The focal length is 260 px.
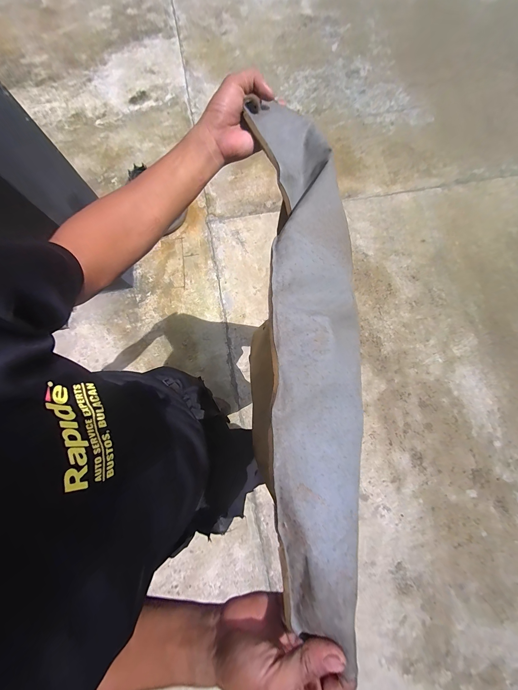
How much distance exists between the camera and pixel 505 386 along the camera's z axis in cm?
144.4

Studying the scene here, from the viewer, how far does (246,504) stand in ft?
4.767

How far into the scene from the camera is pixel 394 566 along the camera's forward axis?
1312mm

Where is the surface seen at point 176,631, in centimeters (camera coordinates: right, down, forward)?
(-9.0, 31.5, 28.9)

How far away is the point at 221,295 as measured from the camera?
1565mm

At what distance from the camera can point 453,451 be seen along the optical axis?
1373 mm

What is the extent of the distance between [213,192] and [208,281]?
0.613 meters

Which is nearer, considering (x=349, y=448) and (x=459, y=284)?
(x=349, y=448)

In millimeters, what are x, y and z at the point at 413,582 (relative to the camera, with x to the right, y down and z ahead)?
(762, 1171, 1299)

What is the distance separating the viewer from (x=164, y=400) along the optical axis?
1.432ft

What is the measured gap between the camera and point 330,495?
10.59 inches

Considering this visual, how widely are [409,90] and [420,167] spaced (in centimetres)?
70.7

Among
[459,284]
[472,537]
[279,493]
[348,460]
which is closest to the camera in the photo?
[279,493]

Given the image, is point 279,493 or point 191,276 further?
point 191,276

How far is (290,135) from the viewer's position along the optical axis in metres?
0.398

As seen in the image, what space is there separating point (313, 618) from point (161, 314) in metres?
1.513

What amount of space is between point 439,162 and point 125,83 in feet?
7.226

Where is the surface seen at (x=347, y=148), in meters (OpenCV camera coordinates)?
(0.599, -1.332, 1.791)

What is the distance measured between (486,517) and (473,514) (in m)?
0.048

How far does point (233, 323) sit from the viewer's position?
60.49 inches

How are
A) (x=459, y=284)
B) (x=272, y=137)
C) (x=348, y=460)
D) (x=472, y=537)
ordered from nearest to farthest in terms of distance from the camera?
1. (x=348, y=460)
2. (x=272, y=137)
3. (x=472, y=537)
4. (x=459, y=284)

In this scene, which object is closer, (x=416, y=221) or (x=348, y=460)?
(x=348, y=460)

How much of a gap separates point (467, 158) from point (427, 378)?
1.513m
